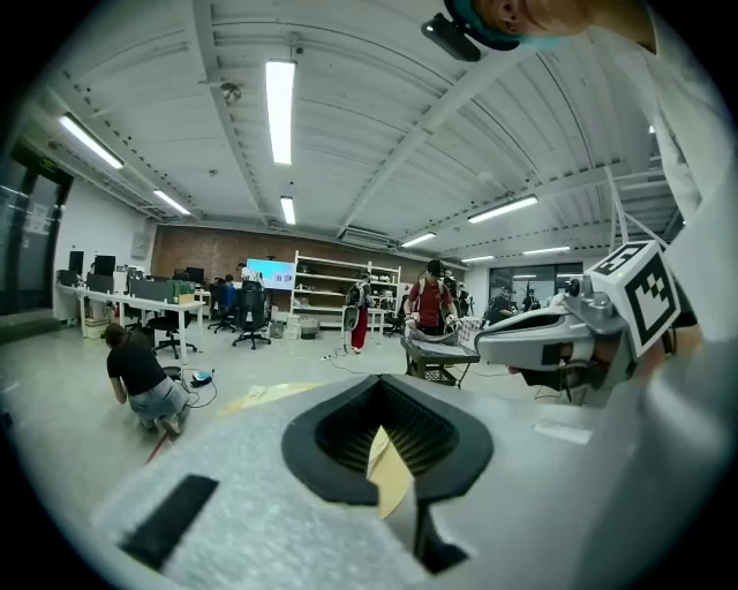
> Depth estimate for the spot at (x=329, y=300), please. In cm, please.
Depth: 481.4 centimetres.
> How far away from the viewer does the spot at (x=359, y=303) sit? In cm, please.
Around 306.1 centimetres.
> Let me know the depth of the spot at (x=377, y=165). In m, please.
Maybe 2.148 metres.
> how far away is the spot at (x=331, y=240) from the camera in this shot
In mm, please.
4945 millimetres.
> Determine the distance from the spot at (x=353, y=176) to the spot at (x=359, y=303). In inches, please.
83.1 inches or so.
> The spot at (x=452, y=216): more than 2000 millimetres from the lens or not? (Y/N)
Y
